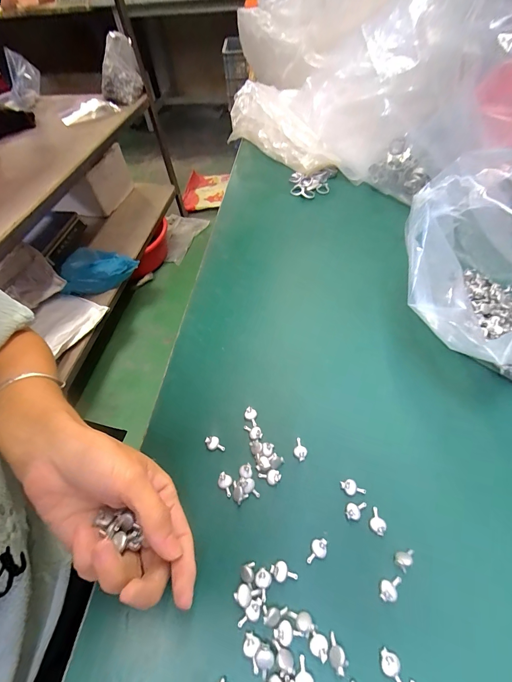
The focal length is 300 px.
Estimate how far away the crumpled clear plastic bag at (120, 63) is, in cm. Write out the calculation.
Endpoints: (121, 33), (121, 105)
True span ≈ 30.2 cm
Span in pixels = 105 - 33 = 72 px
Depth = focal length × true span / span in pixels = 300 × 30.2 / 72 = 125.8 cm
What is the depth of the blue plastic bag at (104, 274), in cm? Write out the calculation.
Endpoints: (60, 268), (130, 277)
True span ≈ 25.5 cm
Span in pixels = √((130 - 60)² + (277 - 268)²) = 71 px
Depth = focal length × true span / span in pixels = 300 × 25.5 / 71 = 107.7 cm
